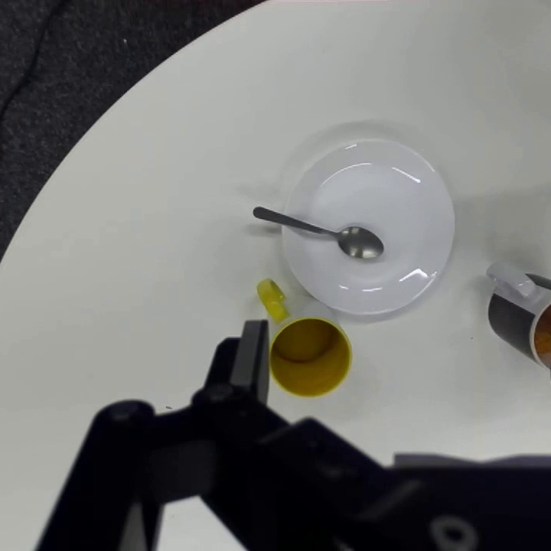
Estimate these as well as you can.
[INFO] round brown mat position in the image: Round brown mat not found
